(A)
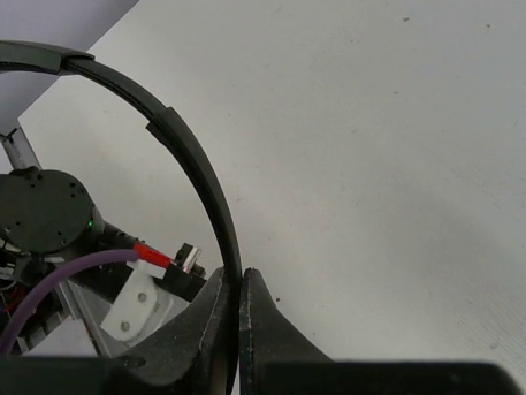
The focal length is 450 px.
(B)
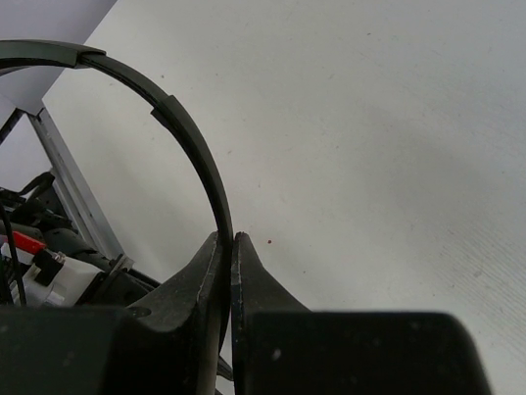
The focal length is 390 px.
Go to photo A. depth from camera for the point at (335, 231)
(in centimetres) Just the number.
46.7
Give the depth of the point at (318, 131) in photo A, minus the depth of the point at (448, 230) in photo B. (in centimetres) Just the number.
17.8
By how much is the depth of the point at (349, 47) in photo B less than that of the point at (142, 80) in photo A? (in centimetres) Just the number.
24.5
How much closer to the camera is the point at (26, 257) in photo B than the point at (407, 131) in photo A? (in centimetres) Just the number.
19.5
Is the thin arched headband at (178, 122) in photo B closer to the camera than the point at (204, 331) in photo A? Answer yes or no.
no
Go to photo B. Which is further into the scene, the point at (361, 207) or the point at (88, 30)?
point at (88, 30)
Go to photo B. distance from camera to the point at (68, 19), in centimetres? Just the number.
71.2
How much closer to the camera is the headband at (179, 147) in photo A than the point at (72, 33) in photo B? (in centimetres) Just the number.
61.0
